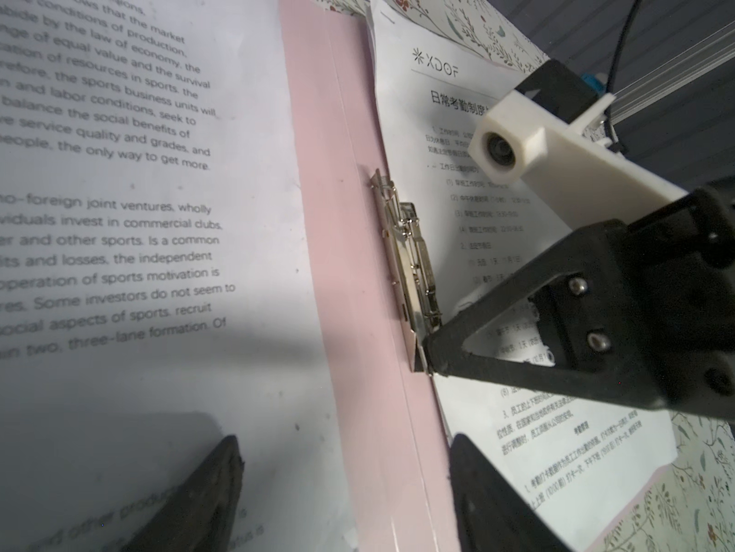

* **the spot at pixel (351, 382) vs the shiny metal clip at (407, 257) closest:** spot at pixel (351, 382)
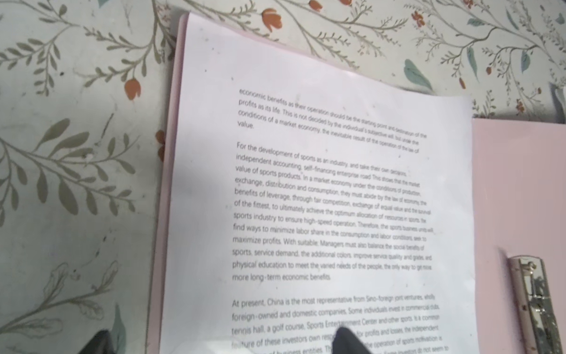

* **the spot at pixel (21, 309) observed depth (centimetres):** 10
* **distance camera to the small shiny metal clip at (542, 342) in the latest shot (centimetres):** 26
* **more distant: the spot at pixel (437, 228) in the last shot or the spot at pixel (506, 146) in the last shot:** spot at pixel (506, 146) in the last shot
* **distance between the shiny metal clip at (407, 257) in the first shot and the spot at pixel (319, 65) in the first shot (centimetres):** 11
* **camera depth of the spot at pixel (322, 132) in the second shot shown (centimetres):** 20
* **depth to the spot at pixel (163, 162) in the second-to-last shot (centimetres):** 10
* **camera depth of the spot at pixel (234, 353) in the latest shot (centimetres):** 15
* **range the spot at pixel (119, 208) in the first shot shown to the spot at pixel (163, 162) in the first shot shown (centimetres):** 2
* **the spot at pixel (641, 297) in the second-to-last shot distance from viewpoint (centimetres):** 12
